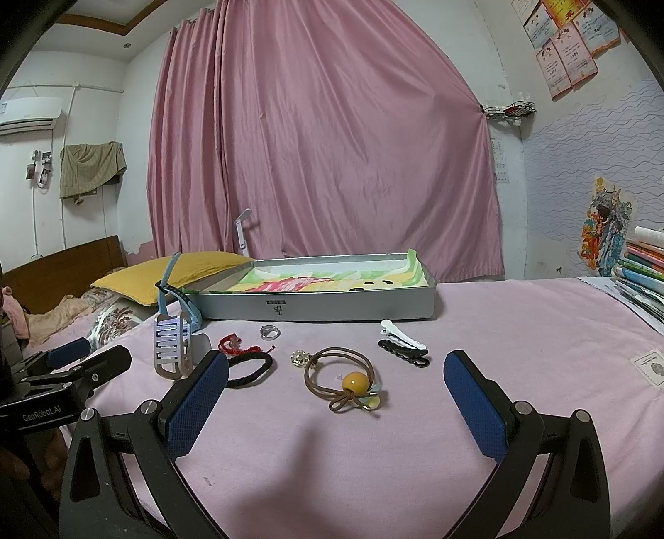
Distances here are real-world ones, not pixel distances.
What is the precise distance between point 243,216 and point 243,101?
79.8 centimetres

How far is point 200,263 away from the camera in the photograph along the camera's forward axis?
79.6cm

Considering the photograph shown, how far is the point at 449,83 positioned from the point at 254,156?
4.119 ft

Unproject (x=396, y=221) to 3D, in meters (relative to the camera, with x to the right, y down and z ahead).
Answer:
(0.341, -0.317, 1.329)

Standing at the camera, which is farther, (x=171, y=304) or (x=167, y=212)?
(x=167, y=212)

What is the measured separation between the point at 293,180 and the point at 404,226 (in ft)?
2.255

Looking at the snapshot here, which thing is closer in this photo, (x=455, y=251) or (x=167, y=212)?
(x=455, y=251)

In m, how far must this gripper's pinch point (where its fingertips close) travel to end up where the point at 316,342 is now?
0.124

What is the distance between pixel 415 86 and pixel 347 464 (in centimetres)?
155.1

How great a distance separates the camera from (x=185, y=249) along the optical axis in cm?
171.3

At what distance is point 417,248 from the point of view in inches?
52.92

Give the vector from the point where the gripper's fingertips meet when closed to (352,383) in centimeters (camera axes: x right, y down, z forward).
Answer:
(1.1, 3.1, 2.7)

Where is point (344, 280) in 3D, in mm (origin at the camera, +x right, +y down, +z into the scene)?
(18, 1, 443)

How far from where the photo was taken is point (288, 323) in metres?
0.294

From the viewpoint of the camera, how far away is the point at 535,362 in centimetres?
16.0

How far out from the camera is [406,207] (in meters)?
1.292

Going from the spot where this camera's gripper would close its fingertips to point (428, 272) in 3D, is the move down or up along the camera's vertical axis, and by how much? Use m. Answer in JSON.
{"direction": "up", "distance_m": 0.046}

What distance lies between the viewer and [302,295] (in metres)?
0.276

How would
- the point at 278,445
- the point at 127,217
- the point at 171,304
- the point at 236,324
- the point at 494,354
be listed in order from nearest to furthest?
the point at 278,445
the point at 494,354
the point at 236,324
the point at 171,304
the point at 127,217

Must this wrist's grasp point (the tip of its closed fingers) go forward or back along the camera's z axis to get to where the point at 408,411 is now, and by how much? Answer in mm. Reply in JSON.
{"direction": "forward", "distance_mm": 20}

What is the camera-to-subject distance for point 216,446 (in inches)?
4.89

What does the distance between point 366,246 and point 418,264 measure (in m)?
1.031

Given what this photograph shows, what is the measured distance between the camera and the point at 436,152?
115.3 centimetres

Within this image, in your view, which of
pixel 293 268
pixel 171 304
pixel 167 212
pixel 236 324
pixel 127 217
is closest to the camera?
pixel 236 324

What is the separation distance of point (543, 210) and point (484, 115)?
0.616 meters

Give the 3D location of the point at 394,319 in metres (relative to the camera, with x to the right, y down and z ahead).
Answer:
(0.066, 0.044, 0.272)

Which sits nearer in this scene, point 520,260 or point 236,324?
point 236,324
